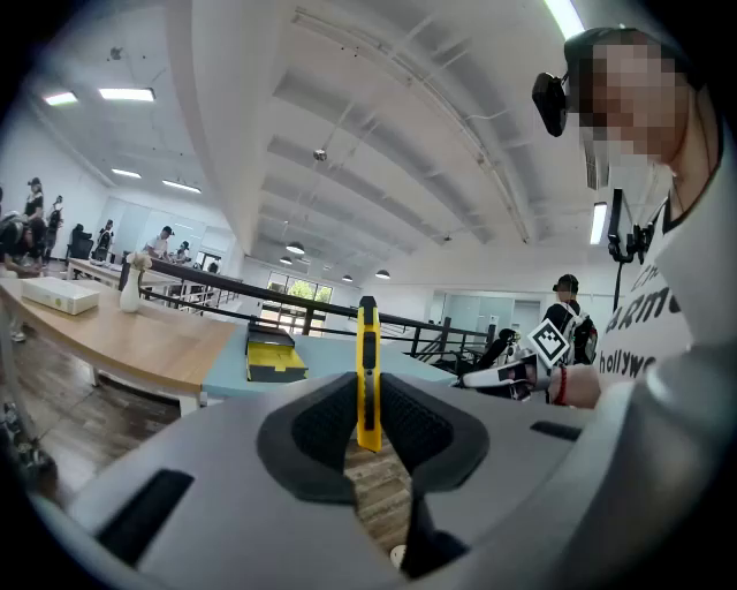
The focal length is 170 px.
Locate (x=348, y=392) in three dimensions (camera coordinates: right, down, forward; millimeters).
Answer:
(-12, 59, 94)

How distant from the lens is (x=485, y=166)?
2030mm

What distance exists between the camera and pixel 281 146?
2.564 metres

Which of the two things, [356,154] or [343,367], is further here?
[356,154]

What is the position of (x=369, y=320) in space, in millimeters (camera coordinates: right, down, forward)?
(0, 19, 114)

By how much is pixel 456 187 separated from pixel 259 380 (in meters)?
4.022

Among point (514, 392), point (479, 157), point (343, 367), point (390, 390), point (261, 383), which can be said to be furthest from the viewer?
point (479, 157)

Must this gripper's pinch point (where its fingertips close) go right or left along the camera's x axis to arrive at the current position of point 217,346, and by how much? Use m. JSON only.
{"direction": "left", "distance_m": 0.653}

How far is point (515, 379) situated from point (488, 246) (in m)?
5.528

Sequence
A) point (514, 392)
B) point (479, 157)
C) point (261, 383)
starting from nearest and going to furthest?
point (514, 392) → point (261, 383) → point (479, 157)

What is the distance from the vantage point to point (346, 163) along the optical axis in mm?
2932

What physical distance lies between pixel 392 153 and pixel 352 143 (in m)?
0.697

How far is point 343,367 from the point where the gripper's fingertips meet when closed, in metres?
0.755

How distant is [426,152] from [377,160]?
2.978 ft

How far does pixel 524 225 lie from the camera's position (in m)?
2.939

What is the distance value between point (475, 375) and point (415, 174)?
11.352 ft

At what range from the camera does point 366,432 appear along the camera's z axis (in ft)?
0.312

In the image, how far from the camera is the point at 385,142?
2.335 m

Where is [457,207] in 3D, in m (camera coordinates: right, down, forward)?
(2.013, -1.917, 3.462)

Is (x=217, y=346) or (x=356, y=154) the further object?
(x=356, y=154)

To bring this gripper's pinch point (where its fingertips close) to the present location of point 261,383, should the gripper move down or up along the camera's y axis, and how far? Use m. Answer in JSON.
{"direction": "down", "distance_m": 0.229}

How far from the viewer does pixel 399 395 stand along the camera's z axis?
0.085 metres

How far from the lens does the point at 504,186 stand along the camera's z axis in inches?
85.07

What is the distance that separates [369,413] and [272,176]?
4.922 metres

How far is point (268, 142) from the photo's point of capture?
7.798 ft

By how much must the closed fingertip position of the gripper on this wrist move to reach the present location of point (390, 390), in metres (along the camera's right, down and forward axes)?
(0.005, 0.003, -0.017)

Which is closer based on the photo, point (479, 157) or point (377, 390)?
point (377, 390)
